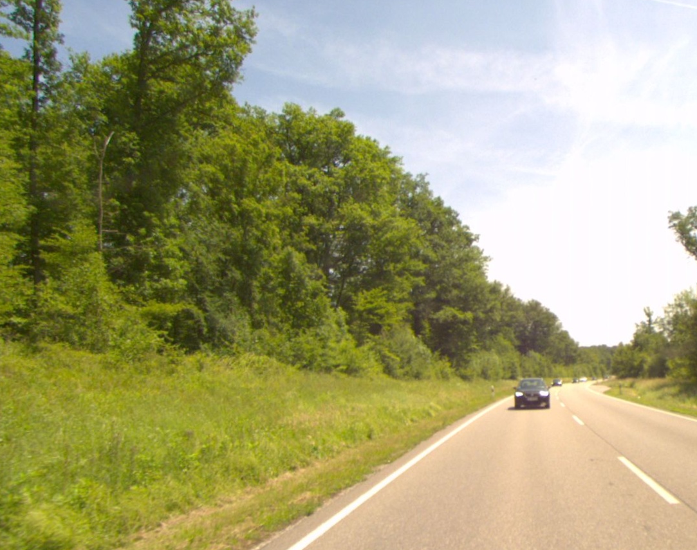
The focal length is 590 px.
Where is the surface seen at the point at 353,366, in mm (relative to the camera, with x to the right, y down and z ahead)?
(471, 5288, 34959)

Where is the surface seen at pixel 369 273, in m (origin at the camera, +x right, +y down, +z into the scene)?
(2.45, -0.19, 57.85)

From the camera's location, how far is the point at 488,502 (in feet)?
23.9

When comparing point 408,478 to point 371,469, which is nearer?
point 408,478

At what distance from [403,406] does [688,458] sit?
17792mm

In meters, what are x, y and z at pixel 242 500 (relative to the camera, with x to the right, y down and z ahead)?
(-1.55, 3.44, 9.35)

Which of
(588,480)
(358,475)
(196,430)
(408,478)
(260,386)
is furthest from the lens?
(260,386)

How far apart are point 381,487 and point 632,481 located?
12.9 feet

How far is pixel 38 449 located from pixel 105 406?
13.2 feet

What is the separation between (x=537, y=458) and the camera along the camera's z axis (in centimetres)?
1081

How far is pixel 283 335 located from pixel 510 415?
10912 millimetres

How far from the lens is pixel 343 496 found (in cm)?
859

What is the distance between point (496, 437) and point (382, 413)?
611 centimetres

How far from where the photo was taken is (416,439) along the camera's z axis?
1557 centimetres

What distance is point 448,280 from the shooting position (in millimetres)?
73926

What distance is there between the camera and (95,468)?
9863mm

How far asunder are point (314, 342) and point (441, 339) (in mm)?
44802

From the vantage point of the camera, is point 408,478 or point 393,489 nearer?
point 393,489

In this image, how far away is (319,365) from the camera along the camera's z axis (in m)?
31.2

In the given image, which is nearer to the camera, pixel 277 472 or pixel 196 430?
pixel 277 472

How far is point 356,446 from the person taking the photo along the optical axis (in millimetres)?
15389

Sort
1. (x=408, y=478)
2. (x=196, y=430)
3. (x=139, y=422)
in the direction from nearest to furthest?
(x=408, y=478) → (x=139, y=422) → (x=196, y=430)

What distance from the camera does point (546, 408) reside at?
2722cm
